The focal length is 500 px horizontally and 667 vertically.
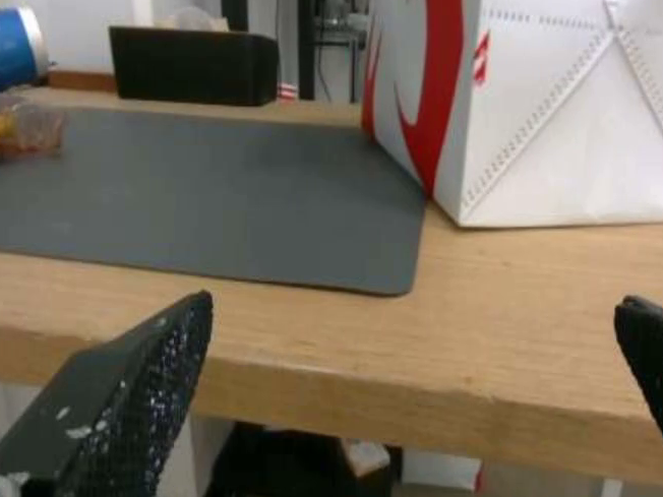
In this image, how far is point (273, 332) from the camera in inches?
8.34

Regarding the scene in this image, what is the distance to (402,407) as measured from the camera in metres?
0.18

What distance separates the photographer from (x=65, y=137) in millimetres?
509

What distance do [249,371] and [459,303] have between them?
0.10m

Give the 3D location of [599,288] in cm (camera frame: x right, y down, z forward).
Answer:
(14.3, 1.6, 25.2)

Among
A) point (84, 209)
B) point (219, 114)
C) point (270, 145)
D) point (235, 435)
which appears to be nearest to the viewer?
point (84, 209)

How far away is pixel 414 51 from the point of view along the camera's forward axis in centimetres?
36.9

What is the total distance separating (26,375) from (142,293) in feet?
0.17

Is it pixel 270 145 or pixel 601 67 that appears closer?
pixel 601 67

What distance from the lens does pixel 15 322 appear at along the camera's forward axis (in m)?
0.22

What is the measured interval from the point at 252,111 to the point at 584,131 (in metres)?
0.50

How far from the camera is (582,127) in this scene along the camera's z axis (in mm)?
315

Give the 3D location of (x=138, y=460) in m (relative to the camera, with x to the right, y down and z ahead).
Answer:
(-0.035, 0.029, 0.090)

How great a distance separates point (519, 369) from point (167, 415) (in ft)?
0.45

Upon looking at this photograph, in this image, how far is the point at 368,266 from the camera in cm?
26.7

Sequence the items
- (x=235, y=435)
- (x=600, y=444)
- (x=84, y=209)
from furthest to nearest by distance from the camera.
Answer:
(x=235, y=435)
(x=84, y=209)
(x=600, y=444)

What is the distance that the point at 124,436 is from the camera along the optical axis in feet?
0.28

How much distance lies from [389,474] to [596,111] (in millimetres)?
1035

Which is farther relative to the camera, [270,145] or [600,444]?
[270,145]

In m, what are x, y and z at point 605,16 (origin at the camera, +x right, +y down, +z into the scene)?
(0.170, -0.108, 0.299)

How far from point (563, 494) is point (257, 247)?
129.9 centimetres

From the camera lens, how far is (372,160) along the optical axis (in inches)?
18.74
